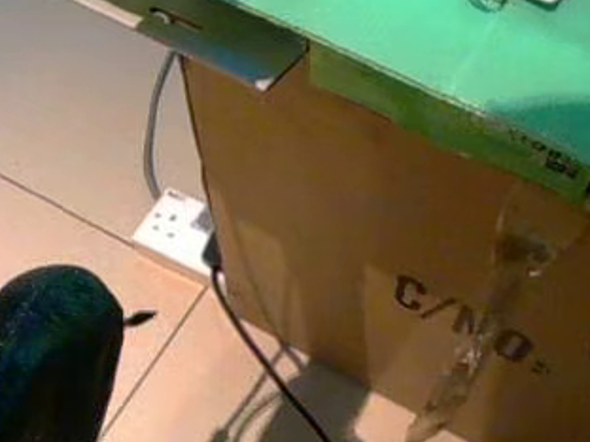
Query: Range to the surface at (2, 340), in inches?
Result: 3.0
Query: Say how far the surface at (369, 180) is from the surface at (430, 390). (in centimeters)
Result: 30.7
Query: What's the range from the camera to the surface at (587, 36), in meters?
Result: 0.279
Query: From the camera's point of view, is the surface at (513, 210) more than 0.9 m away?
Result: no
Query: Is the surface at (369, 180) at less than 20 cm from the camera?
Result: no
